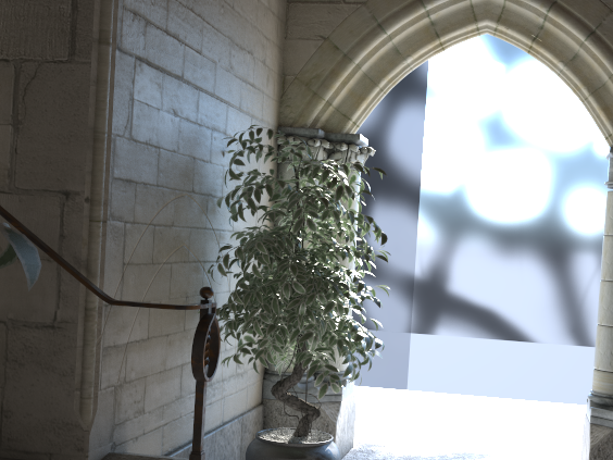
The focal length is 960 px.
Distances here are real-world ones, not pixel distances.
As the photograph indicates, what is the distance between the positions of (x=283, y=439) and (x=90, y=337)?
48.5 inches

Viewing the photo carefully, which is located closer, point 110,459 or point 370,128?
point 110,459

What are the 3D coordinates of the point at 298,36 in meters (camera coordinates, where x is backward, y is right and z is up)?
(-5.04, -0.04, 0.99)

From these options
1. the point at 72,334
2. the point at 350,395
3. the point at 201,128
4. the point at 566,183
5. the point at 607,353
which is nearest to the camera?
the point at 72,334

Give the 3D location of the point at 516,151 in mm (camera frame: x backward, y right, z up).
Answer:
(-6601, 1453, 543)

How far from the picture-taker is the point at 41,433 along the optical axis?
3.08 m

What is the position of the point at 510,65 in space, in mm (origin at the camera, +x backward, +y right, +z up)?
(-6633, 1407, 1133)

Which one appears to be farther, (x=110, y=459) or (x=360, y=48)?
(x=360, y=48)

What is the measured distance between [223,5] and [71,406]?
1.84 metres

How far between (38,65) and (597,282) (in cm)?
445

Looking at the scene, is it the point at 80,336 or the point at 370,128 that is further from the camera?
the point at 370,128

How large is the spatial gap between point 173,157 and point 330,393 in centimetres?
186

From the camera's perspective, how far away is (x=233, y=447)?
4491 mm

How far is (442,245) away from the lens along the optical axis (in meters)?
6.70

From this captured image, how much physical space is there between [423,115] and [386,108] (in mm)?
268

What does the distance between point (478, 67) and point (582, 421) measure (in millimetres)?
2616

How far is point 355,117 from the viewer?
16.9 ft

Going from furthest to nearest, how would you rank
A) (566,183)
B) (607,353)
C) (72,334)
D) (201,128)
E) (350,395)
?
(566,183)
(350,395)
(607,353)
(201,128)
(72,334)

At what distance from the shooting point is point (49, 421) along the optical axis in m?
3.07

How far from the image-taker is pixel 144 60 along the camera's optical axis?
3326 mm

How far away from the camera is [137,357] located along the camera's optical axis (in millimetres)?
3389

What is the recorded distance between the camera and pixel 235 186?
438 cm

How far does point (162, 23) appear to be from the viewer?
136 inches
